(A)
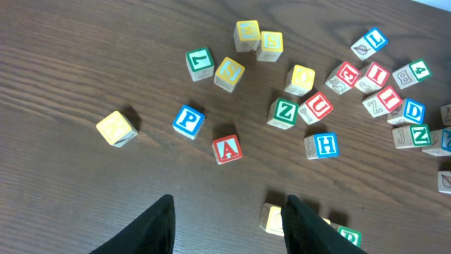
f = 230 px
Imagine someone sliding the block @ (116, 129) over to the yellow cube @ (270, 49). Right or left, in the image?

right

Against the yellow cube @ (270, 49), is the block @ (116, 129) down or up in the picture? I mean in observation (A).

down

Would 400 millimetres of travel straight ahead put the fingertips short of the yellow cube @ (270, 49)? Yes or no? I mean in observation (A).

no

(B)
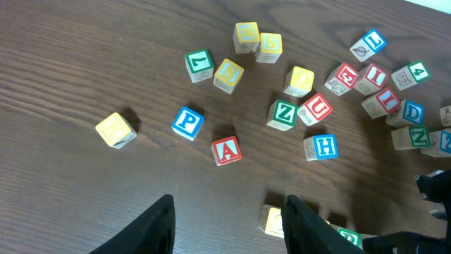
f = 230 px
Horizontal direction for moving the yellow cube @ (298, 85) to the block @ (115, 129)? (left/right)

left

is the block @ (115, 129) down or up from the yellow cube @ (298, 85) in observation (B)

down

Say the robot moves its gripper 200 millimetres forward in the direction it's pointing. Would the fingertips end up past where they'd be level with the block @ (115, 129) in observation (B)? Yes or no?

yes

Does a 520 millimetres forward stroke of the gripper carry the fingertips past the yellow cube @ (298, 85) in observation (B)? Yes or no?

yes

